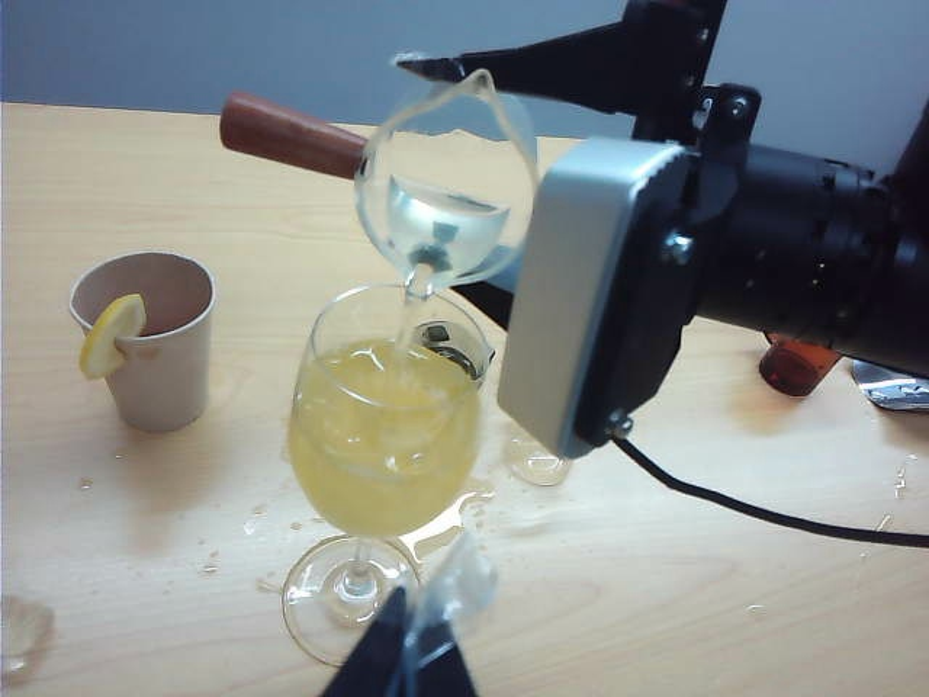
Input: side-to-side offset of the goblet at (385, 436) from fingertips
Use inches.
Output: The lateral move that lines the hand up with the goblet at (385, 436) is 1.0 in left.
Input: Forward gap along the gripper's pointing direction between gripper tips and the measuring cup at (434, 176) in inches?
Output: Along the gripper's pointing direction, the measuring cup at (434, 176) lies ahead of the fingertips by 5.8 in.
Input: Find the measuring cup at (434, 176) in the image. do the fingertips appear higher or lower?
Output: The fingertips are lower in the image.
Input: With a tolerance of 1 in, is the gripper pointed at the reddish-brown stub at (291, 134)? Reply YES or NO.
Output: NO
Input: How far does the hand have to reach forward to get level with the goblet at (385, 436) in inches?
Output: Measured along the approach axis, the fingertips are short of the goblet at (385, 436) by 5.1 in.
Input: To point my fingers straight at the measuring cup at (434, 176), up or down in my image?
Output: In the camera picture, the jaws need to travel toward the measuring cup at (434, 176) by going up.
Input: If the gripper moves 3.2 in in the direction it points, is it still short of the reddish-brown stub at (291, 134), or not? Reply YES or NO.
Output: YES
